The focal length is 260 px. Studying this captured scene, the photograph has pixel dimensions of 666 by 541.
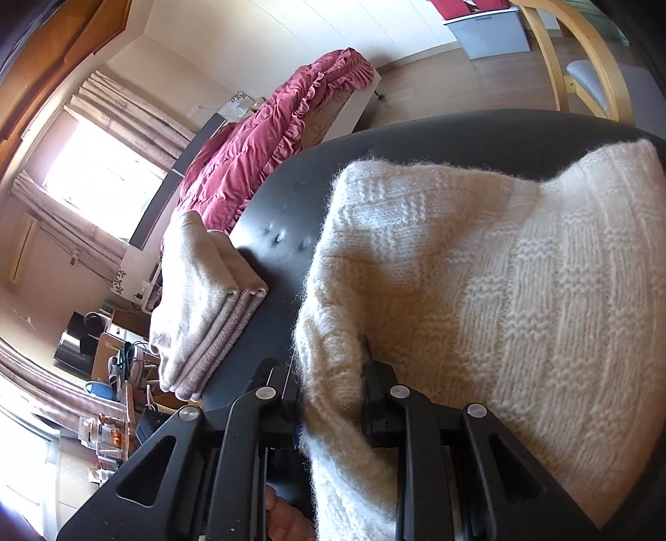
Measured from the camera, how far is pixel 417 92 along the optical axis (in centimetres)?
133.2

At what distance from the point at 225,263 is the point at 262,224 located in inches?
5.20

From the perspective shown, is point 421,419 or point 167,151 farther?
point 167,151

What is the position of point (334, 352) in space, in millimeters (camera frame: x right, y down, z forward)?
(2, 28, 92)

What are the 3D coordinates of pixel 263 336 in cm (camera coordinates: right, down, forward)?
(-8.5, 7.7, 32.4)

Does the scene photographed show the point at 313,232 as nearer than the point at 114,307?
Yes

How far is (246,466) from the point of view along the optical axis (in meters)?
0.047

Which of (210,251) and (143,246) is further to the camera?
(143,246)

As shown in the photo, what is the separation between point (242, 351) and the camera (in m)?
0.344

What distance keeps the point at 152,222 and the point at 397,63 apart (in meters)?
2.917

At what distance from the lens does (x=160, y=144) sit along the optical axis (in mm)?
2173

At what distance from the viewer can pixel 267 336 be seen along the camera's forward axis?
32.0cm

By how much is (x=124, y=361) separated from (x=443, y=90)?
2625mm

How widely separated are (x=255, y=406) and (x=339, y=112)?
4.988 feet

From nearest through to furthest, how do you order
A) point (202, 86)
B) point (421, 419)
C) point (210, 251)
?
1. point (421, 419)
2. point (210, 251)
3. point (202, 86)

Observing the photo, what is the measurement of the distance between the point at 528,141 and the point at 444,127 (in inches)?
4.61

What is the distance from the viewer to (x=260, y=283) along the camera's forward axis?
1.206ft

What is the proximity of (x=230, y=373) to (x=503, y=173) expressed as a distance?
42.1cm

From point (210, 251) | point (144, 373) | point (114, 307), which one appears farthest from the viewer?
point (114, 307)

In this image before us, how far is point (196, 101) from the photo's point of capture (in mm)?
2398

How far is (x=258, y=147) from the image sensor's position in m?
0.981

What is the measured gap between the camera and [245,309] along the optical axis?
13.98 inches

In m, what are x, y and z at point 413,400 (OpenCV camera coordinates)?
(0.027, 0.039, 0.072)
